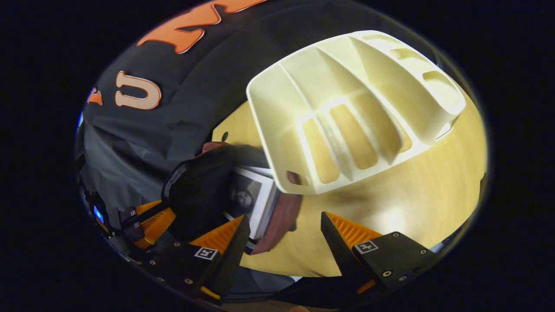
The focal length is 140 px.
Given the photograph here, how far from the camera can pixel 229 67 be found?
14.20 inches

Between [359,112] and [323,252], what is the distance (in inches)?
14.15

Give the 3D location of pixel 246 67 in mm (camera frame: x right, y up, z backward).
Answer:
(-113, 370, -381)

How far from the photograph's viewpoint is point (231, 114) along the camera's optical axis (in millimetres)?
626

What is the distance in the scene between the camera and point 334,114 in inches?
11.76

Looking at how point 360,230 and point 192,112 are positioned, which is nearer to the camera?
point 360,230

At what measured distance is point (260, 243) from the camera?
10.09 inches

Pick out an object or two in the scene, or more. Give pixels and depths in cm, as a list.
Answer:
- book (253, 201): 27.9 cm

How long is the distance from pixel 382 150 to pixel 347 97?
0.552 ft

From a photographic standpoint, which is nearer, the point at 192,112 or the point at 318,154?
the point at 318,154

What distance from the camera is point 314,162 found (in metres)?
0.293

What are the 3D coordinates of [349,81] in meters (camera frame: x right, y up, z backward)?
(0.158, 0.199, -0.235)

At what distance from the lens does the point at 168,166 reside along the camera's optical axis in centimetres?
67.9

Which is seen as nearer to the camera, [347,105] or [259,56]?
[347,105]

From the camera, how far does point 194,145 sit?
0.670 m

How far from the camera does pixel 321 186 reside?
27.1 centimetres

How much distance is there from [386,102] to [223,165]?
416mm

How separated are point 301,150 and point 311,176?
0.067 m
